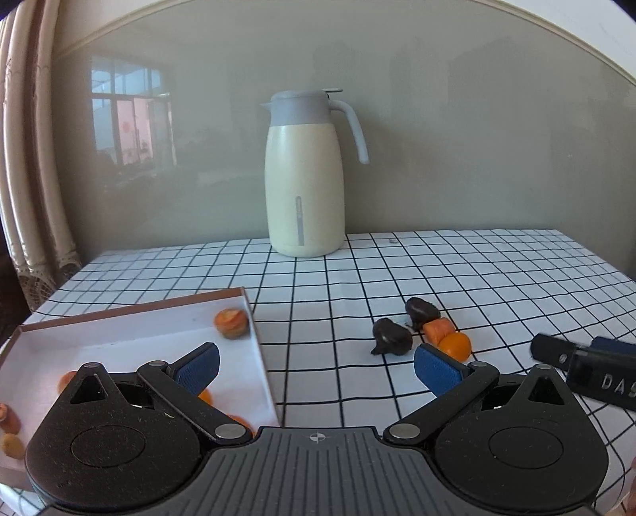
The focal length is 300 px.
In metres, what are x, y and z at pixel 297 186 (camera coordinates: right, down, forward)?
(-0.032, -0.132, 0.434)

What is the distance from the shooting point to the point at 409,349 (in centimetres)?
27.6

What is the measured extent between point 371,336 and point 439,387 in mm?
200

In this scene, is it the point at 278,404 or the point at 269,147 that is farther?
the point at 269,147

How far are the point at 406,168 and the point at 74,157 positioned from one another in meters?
0.76

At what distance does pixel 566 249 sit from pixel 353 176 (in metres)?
0.50

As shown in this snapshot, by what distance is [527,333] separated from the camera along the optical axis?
28.4 centimetres

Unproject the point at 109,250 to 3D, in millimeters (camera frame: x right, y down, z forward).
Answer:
(-502, -58, 587)

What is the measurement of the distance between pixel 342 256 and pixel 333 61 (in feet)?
1.21

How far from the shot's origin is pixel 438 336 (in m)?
0.27

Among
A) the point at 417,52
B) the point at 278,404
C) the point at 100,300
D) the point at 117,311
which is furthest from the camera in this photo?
the point at 417,52

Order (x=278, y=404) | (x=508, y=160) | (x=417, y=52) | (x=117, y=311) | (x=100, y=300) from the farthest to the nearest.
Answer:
(x=508, y=160) > (x=417, y=52) > (x=100, y=300) > (x=117, y=311) > (x=278, y=404)

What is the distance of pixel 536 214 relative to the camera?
0.58 m

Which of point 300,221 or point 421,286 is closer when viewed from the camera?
point 421,286

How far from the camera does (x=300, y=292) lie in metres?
0.40

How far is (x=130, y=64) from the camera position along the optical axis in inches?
16.29

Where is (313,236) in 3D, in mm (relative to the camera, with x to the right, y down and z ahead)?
(-8, -59, 468)

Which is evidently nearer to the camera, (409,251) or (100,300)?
(100,300)

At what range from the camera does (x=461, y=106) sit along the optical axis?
48.3 cm

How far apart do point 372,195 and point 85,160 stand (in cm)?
65.6

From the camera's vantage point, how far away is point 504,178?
0.55 metres

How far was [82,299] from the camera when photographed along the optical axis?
0.38m

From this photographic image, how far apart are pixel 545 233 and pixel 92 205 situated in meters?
1.08
